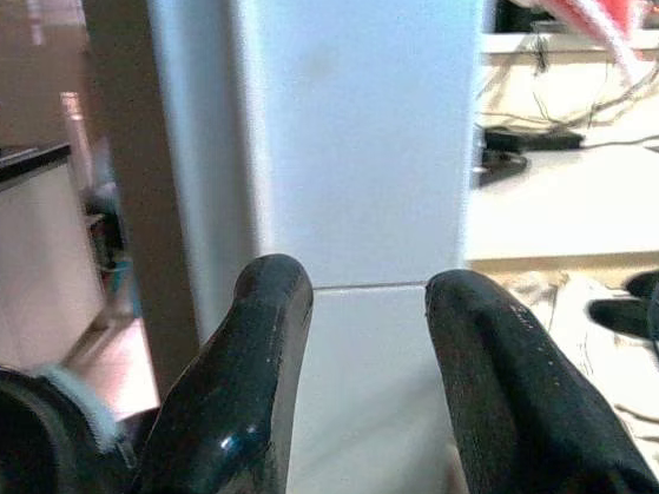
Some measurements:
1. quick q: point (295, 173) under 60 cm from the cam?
yes
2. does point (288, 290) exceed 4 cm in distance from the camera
yes
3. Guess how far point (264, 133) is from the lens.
32.2 cm
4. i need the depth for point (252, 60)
30.7 cm
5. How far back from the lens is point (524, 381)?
6.4 cm
